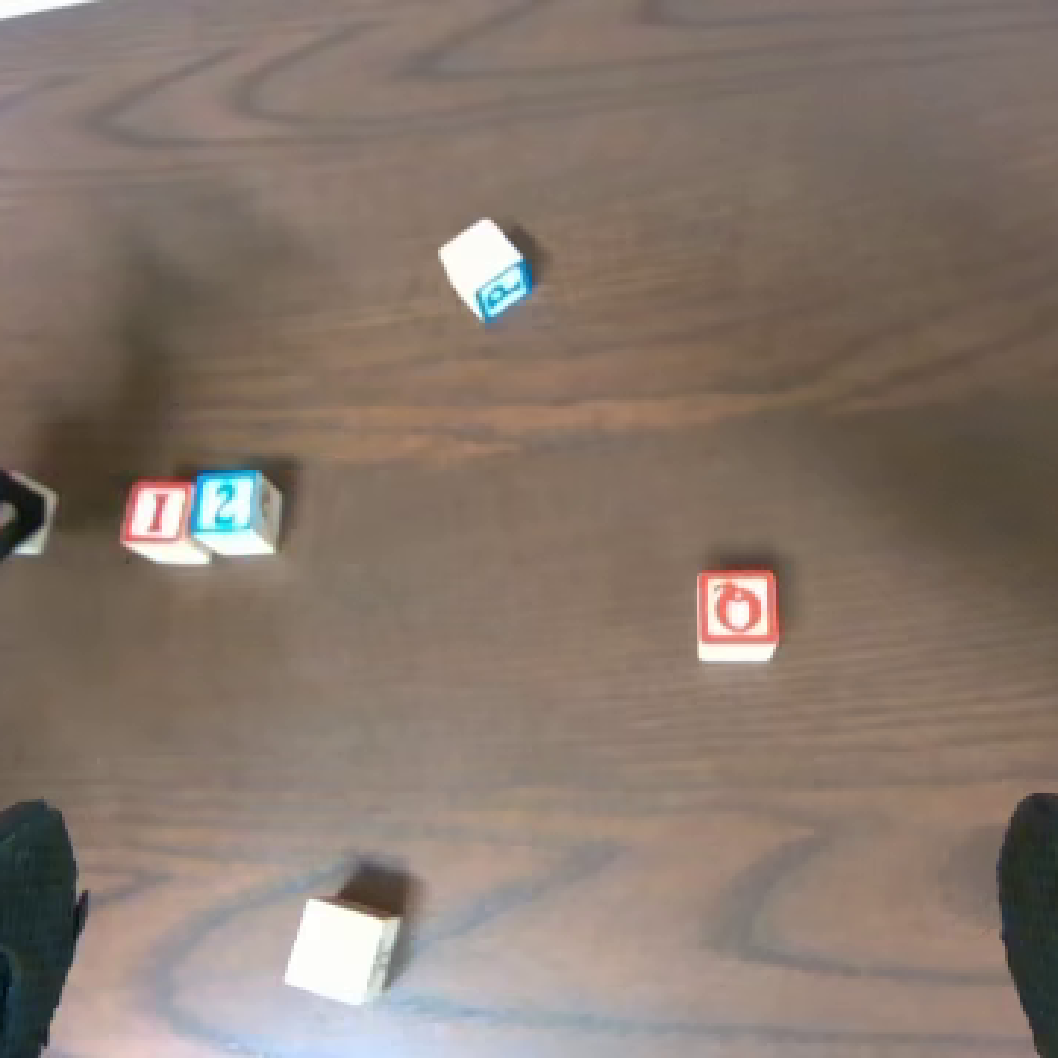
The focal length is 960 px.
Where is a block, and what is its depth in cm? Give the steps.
Location: (345, 936)
Endpoints: (329, 998), (355, 905)
Apparent size = √((355 − 329)² + (998 − 905)²) = 97 px
Physical size ≈ 3.4 cm
Distance from the camera = focal length × physical size / apparent size = 960 × 3.4 / 97 = 33.6 cm
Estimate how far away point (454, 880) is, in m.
0.386
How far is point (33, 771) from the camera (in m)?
0.431
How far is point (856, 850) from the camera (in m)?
0.367
